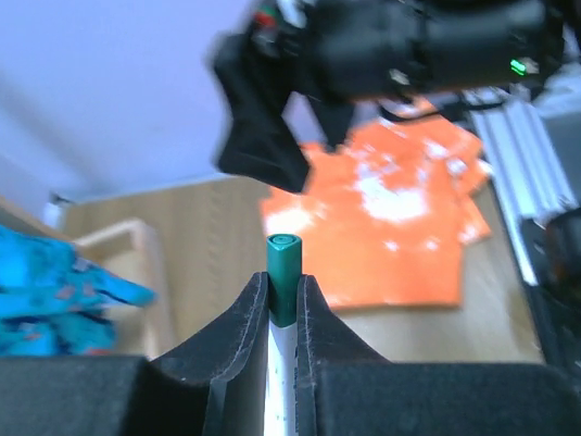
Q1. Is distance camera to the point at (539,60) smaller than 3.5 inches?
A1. nope

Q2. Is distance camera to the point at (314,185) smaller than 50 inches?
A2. yep

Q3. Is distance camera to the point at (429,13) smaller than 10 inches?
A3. yep

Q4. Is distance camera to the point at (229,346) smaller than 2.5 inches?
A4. nope

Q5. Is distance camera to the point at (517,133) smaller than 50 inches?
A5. yep

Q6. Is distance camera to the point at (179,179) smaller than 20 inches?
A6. nope

